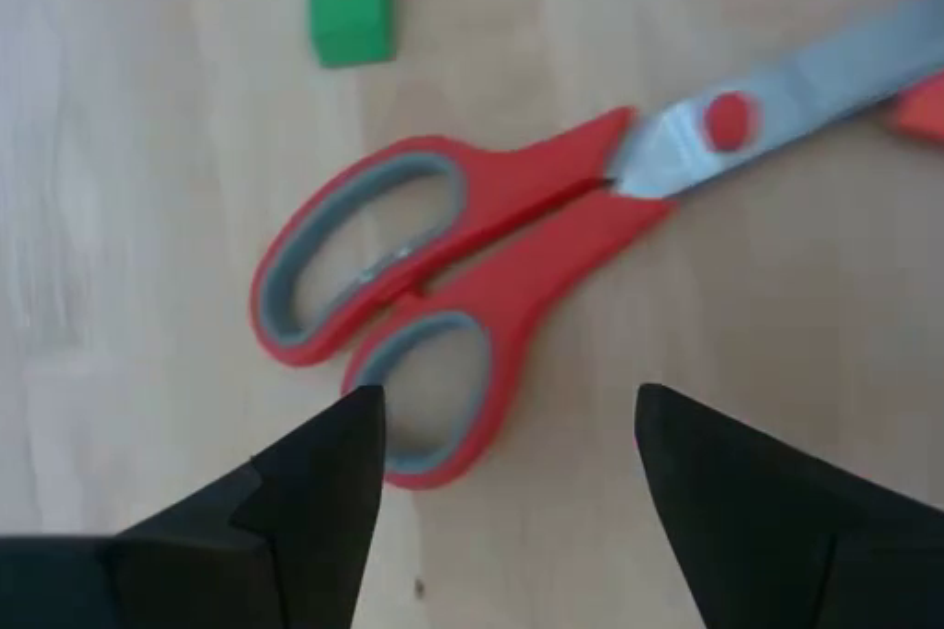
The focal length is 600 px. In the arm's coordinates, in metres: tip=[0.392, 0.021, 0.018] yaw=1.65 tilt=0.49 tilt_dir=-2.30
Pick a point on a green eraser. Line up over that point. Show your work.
Green eraser: at (353, 15)
Spot straight below the gripper: (545, 395)
Error right in the picture ≈ -0.043 m
Error up in the picture ≈ 0.089 m
Picture right, in the arm's axes = (cos(yaw), sin(yaw)) = (cos(1.65), sin(1.65)) = (-0.079, 0.997)
Picture up, in the arm's axes = (-sin(yaw), cos(yaw)) = (-0.997, -0.079)
Move = error right * picture right + error up * picture up = -0.043 * (-0.079, 0.997) + 0.089 * (-0.997, -0.079) = (-0.085, -0.050) m
Target = tip + move = (0.392, 0.021) + (-0.085, -0.050) = (0.307, -0.029) m
Distance to move = sqrt((-0.085)^2 + (-0.050)^2) = 0.099 m
Lined up already (within 0.02 m)? 0.099 >= 0.02, so no
